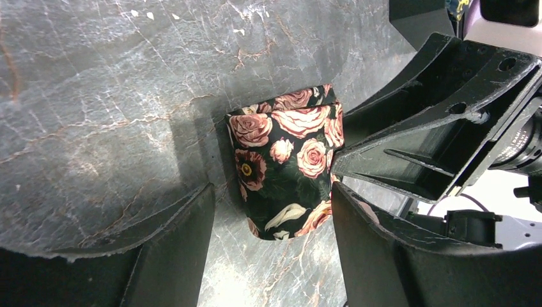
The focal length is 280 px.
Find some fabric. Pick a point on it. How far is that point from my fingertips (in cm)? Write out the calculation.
Where the fingertips would meet: at (271, 188), depth ~ 14.9 cm
Fabric: at (285, 129), depth ~ 13.6 cm
Ahead = object depth - fingertip depth = 13.6 - 14.9 = -1.3 cm
Right of the fingertips ~ 0.7 cm
Down from the fingertips ~ -3.1 cm
Distance = sqrt(ahead**2 + right**2 + down**2) = sqrt((-1.3)**2 + 0.7**2 + (-3.1)**2) = 3.4 cm
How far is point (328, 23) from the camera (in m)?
0.26
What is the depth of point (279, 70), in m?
0.20
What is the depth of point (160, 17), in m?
0.13
